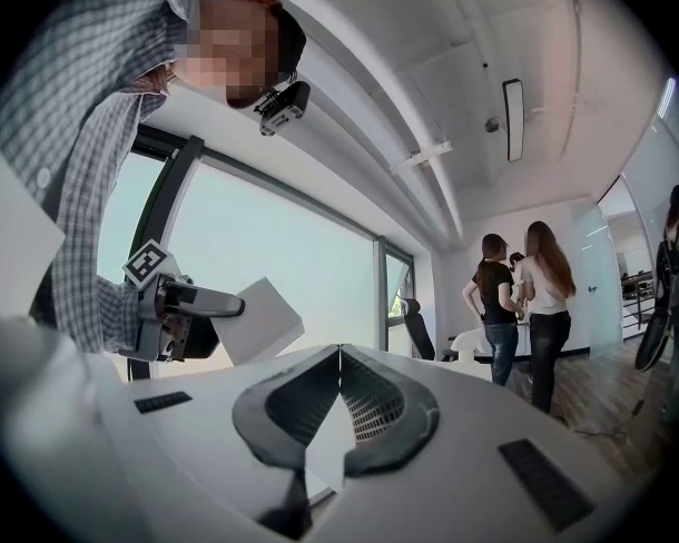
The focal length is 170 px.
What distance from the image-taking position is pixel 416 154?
0.900 meters

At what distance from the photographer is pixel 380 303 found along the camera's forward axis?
5.260 feet

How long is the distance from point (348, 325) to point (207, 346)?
1.238 meters

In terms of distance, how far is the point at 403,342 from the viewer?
2040 mm

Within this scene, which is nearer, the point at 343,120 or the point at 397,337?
the point at 343,120

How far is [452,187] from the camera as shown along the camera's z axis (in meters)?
1.200

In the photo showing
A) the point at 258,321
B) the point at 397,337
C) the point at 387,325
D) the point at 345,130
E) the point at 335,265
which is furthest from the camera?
the point at 397,337

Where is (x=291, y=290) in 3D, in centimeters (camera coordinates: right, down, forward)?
(-30.8, 12.5, 105.0)

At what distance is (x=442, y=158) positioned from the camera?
0.923 m

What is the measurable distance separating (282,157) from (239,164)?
268 mm

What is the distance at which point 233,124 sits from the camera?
52.6 centimetres

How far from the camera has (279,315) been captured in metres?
0.198

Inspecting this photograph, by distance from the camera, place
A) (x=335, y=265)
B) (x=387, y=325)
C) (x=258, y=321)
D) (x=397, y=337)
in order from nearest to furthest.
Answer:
1. (x=258, y=321)
2. (x=335, y=265)
3. (x=387, y=325)
4. (x=397, y=337)

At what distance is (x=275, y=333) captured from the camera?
0.612 ft

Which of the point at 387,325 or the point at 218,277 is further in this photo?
the point at 387,325

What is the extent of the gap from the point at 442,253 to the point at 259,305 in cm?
343.9

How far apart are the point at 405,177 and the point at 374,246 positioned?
2.549ft

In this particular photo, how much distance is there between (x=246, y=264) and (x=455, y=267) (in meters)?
3.318

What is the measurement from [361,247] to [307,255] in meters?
0.649

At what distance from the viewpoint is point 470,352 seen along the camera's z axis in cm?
26.9

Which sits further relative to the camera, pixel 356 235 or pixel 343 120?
pixel 356 235

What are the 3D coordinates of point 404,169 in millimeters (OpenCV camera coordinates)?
(460, -718, 1034)

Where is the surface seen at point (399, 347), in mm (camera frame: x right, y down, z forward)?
(732, 946, 1924)
